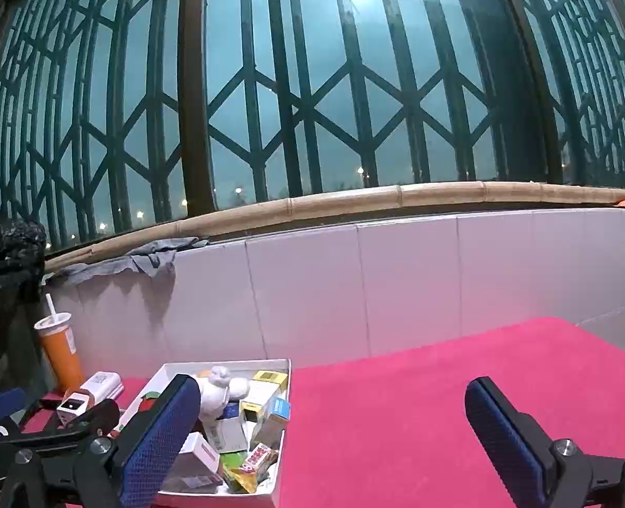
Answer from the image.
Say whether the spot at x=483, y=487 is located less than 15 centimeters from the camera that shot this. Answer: No.
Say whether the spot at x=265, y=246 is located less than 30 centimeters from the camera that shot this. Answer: No.
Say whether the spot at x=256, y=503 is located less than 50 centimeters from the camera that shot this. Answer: Yes.
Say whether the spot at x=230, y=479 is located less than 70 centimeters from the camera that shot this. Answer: Yes.
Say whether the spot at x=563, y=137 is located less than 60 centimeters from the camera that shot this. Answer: No.
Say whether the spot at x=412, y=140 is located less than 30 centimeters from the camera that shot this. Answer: No.
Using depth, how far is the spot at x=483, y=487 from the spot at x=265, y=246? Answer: Roughly 49 centimeters.
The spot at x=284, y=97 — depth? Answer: Roughly 73 centimeters.
